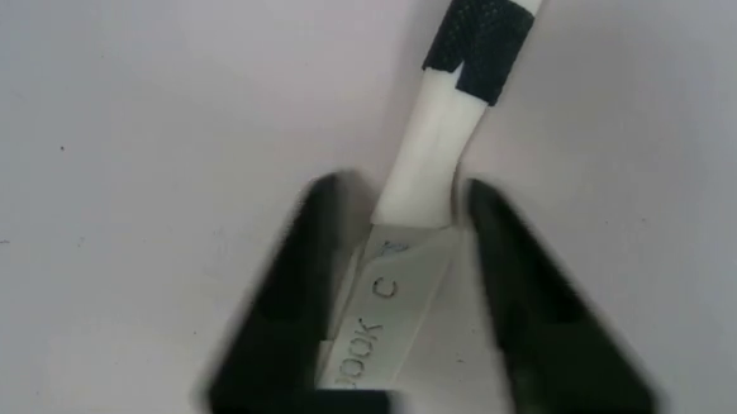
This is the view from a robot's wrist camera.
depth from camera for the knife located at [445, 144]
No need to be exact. Around 12 cm.
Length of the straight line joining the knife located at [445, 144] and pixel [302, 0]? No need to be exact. That's roughly 6 cm.
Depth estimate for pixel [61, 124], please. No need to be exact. Close to 13 cm.
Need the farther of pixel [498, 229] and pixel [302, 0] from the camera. Pixel [302, 0].
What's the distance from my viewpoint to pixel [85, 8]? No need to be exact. It's roughly 12 cm from the lens.
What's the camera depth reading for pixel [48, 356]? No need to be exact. Its depth is about 15 cm.
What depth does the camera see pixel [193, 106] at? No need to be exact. 13 cm.
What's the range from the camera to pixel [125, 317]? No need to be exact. Maybe 14 cm.
